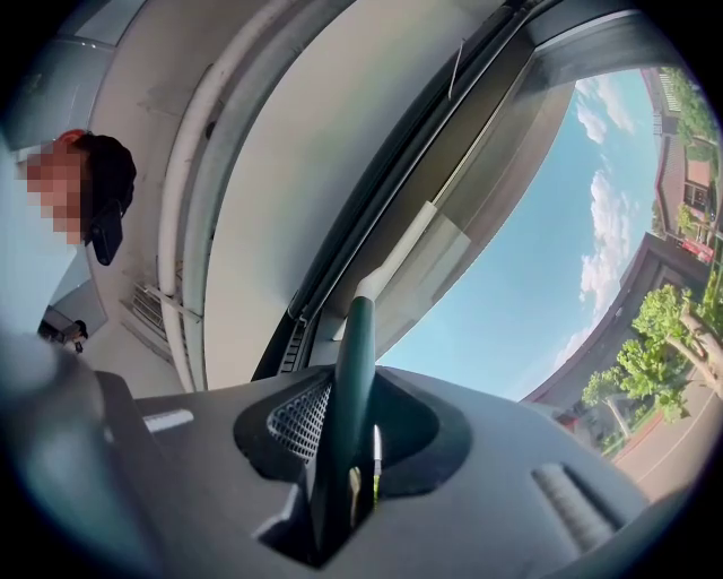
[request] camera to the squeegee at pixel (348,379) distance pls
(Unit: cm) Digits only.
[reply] 9.6
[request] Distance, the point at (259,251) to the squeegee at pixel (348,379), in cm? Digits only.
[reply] 34.6
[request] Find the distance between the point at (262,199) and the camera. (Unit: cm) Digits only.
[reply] 28.7
